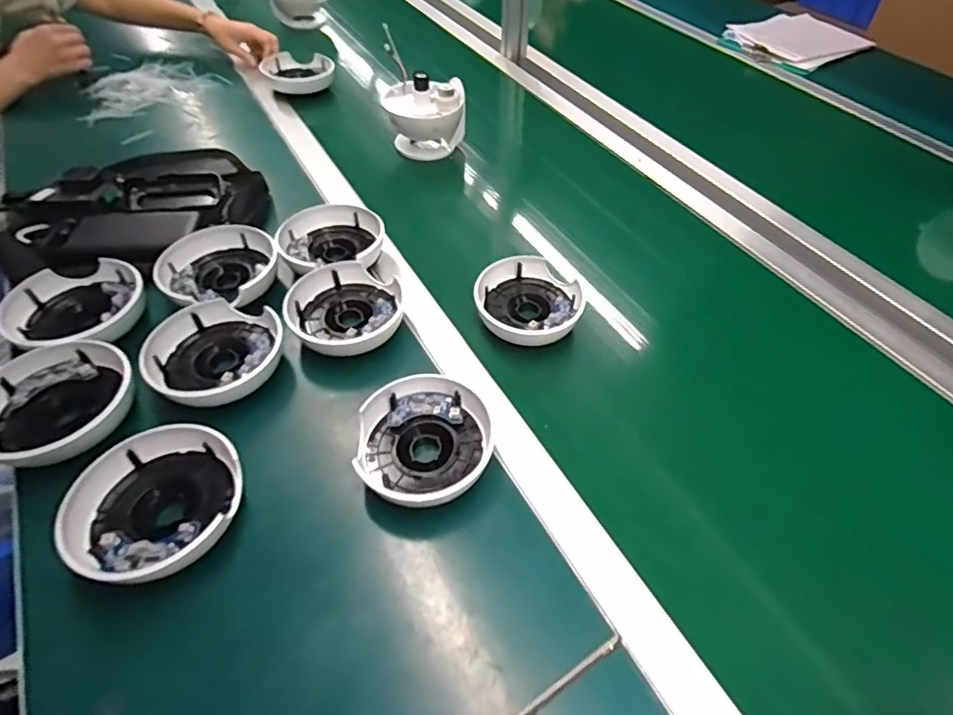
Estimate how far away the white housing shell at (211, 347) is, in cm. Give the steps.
Opposite edges: (139, 354), (282, 354)
Real span ≈ 13.8 cm
Span in the image = 282 − 139 = 143 px
Focal length ≈ 560 px
Depth = focal length × real span ÷ span in the image = 560 × 13.8 ÷ 143 = 54.0 cm
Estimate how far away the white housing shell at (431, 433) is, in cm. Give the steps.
Opposite edges: (358, 442), (493, 442)
Real span ≈ 11.9 cm
Span in the image = 493 − 358 = 135 px
Depth = focal length × real span ÷ span in the image = 560 × 11.9 ÷ 135 = 49.4 cm
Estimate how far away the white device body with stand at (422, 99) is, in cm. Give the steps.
Opposite edges: (382, 24), (443, 159)
Real span ≈ 22.8 cm
Span in the image = √((443 − 382)² + (159 − 24)²) = 148 px
Depth = focal length × real span ÷ span in the image = 560 × 22.8 ÷ 148 = 86.3 cm
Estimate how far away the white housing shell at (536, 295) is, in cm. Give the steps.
Opposite edges: (474, 301), (585, 301)
Real span ≈ 12.5 cm
Span in the image = 585 − 474 = 111 px
Depth = focal length × real span ÷ span in the image = 560 × 12.5 ÷ 111 = 63.1 cm
